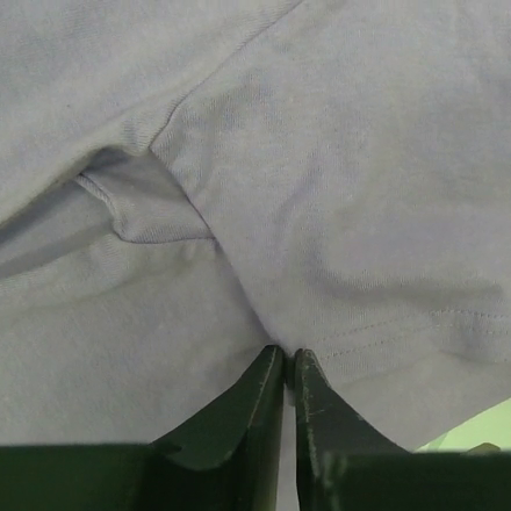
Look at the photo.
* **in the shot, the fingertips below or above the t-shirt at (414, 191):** below
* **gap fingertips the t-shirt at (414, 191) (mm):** 71
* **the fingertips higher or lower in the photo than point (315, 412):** higher
